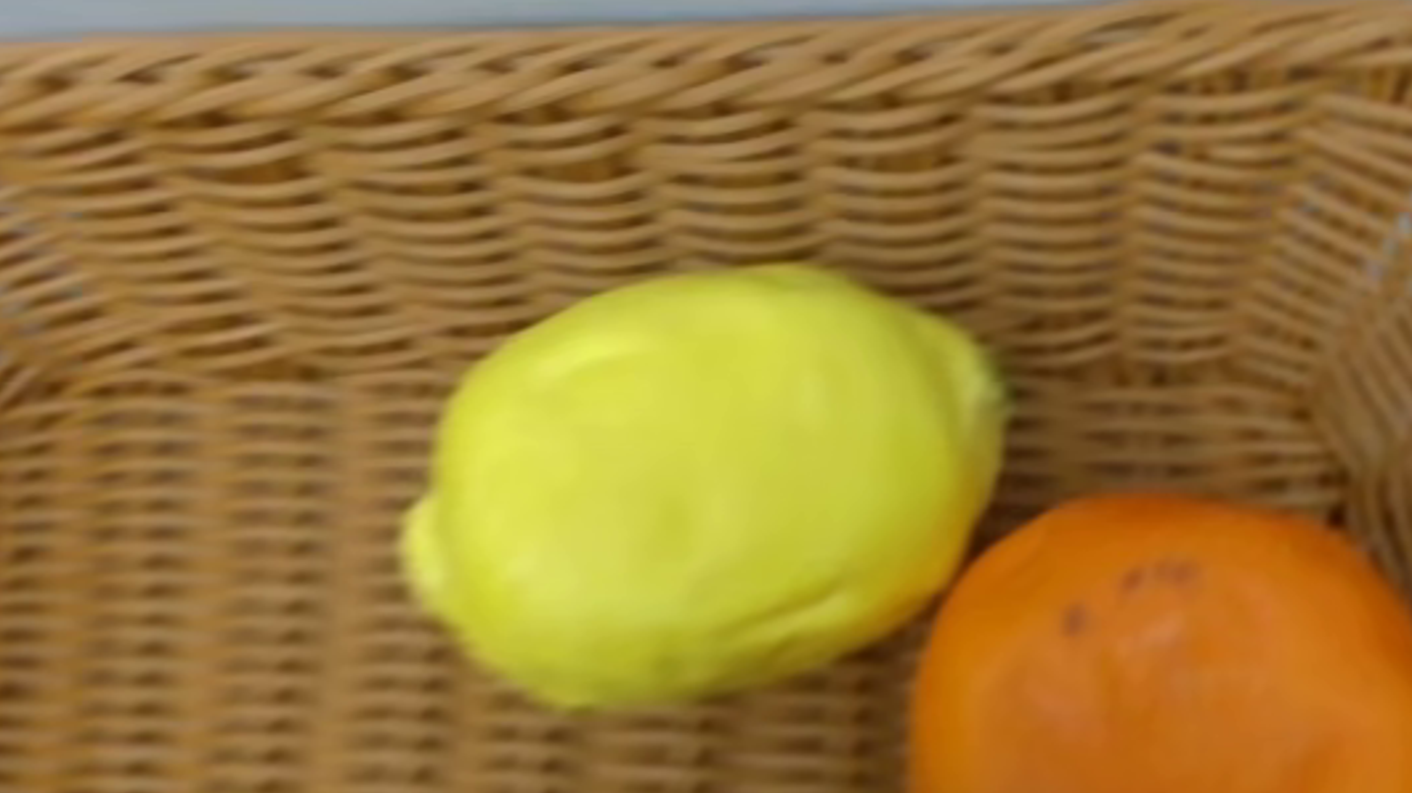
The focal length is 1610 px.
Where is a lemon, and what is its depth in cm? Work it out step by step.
Position in the image: (704, 481)
Opposite edges: (407, 516), (999, 455)
Span in pixels = √((999 − 407)² + (516 − 455)²) = 595 px
True span ≈ 8.5 cm
Depth = focal length × true span ÷ span in pixels = 1610 × 8.5 ÷ 595 = 23.0 cm
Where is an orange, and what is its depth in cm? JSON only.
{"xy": [1182, 706], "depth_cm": 19.5}
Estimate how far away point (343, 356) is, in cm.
27.7
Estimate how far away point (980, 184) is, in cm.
23.6
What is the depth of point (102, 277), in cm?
26.8
